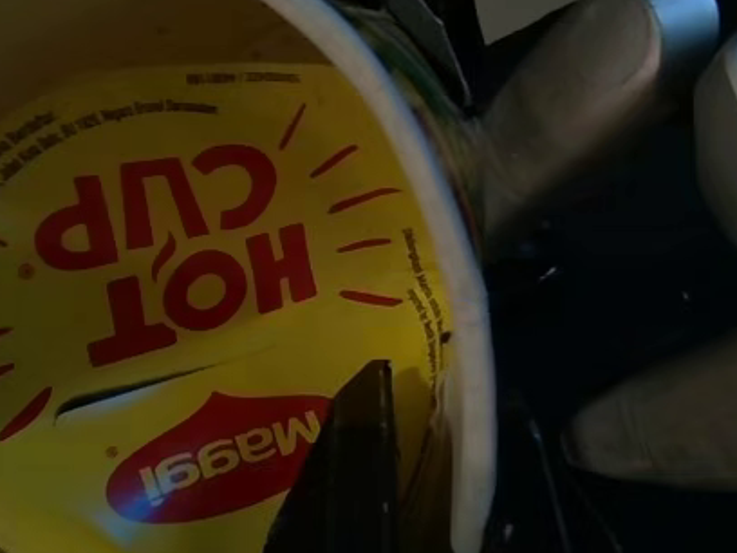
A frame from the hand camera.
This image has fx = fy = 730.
[request] Give the depth of the point at x=22, y=514 relative to the camera. I need it in inches.
[reply] 4 in
[request] For this photo, is the point at x=0, y=436 or the point at x=577, y=145 closer to the camera?
[reply] the point at x=0, y=436
[request] What's the distance between the point at x=369, y=364 and the point at x=0, y=436? I need it in inches.
[reply] 2 in
[request] What's the distance to the point at x=665, y=56 from the camera position? I need it in inches.
[reply] 15 in
[request] Quick one: depth of the point at x=369, y=364? I need it in inches.
[reply] 4 in
[request] distance camera the point at x=172, y=385
I need it in inches.
[reply] 5 in
[request] From the camera, how far is the point at x=465, y=434? I need it in inches.
[reply] 3 in
[request] What distance separates the point at x=172, y=385 from the point at x=577, y=145? I need it in inches.
[reply] 16 in
